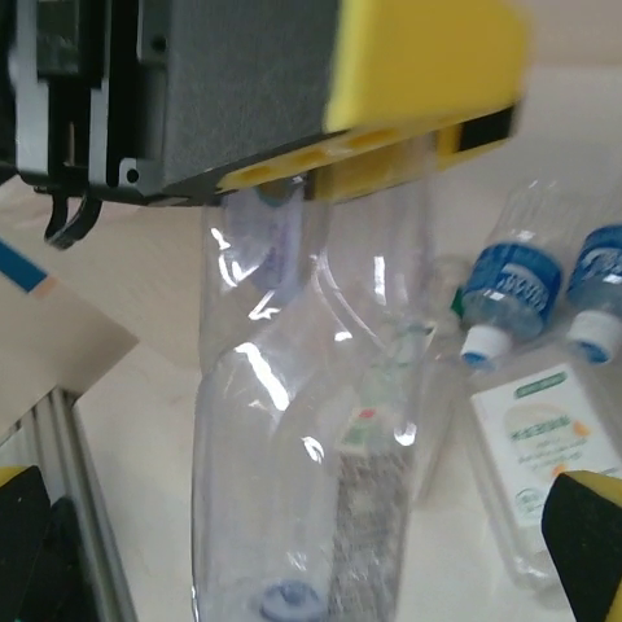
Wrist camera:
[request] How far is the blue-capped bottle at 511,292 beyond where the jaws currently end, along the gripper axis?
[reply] About 255 millimetres.
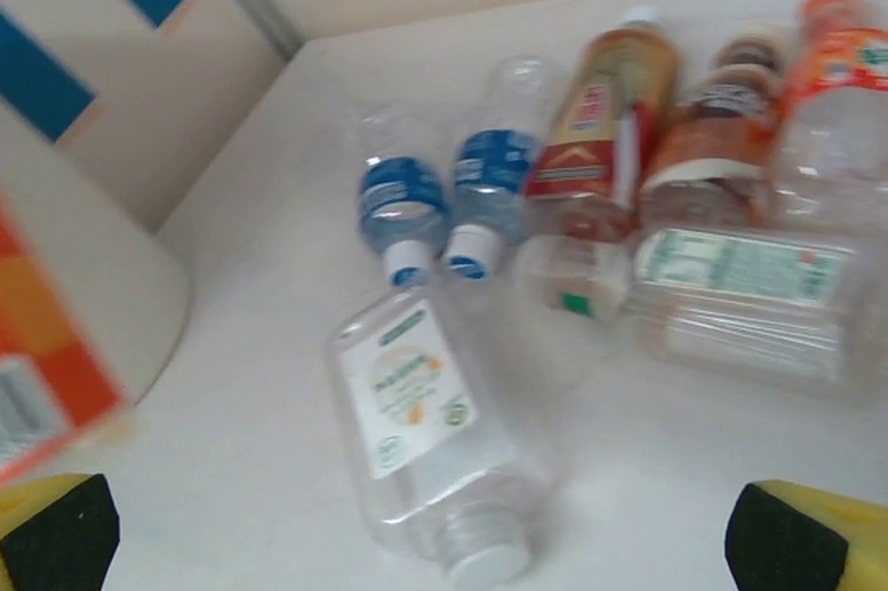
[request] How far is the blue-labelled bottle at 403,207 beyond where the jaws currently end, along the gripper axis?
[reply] About 319 millimetres.
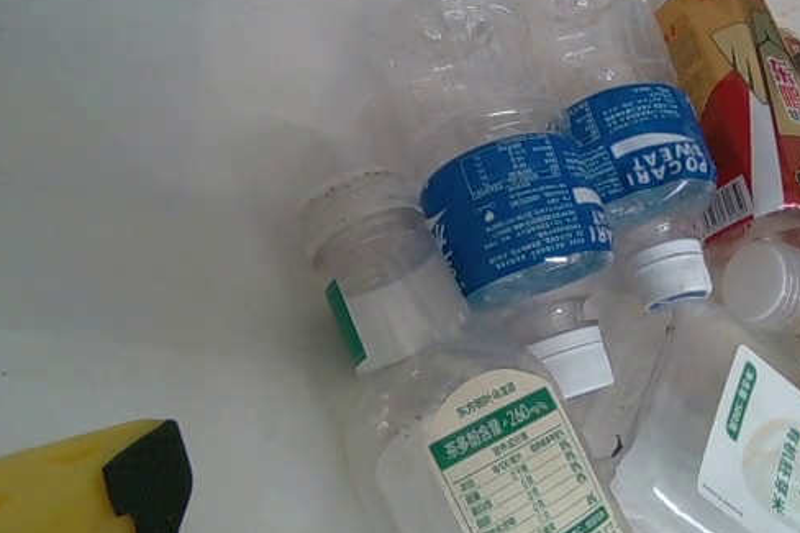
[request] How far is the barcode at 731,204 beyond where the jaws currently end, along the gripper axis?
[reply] About 194 millimetres.
